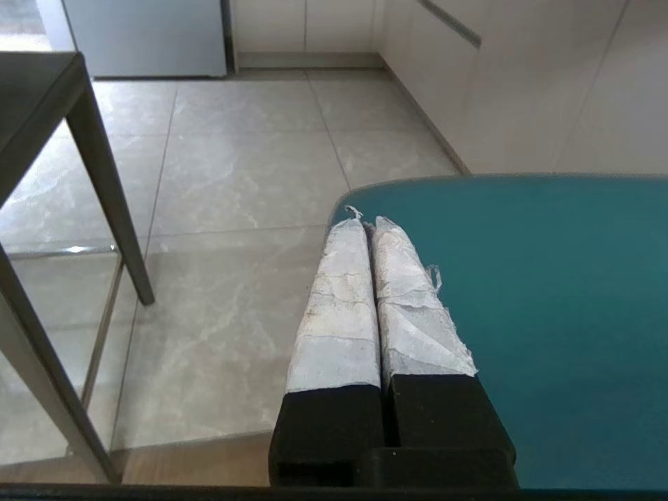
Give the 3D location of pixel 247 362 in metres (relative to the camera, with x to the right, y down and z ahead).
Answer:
(-0.185, 0.239, 0.960)

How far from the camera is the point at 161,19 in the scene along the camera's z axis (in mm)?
1882

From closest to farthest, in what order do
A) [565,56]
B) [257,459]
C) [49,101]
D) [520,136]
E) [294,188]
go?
[49,101]
[257,459]
[565,56]
[520,136]
[294,188]

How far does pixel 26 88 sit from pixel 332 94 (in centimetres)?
157.2

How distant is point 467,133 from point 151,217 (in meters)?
0.995

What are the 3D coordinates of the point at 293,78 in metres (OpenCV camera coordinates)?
(-0.192, -0.809, 2.129)

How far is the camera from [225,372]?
3.071ft

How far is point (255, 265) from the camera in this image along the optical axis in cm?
118.4

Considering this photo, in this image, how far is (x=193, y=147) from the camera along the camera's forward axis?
161.6cm

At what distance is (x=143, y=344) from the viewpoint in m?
0.974

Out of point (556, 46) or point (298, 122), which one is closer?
point (556, 46)

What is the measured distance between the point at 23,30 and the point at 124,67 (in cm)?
89.5

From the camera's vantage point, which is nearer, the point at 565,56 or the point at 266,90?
the point at 565,56

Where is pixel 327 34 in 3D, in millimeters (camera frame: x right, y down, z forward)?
(-31, -1010, 2121)

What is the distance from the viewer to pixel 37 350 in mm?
524

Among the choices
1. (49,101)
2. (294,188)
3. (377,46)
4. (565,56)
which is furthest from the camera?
(377,46)

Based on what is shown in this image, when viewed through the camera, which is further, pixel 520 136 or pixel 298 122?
pixel 298 122

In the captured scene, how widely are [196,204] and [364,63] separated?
4.336ft

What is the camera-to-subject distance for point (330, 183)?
150.1 cm

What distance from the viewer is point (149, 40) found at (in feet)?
6.330

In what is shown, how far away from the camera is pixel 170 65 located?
201.0 centimetres

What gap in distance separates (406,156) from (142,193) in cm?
91.4

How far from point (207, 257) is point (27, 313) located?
695 mm
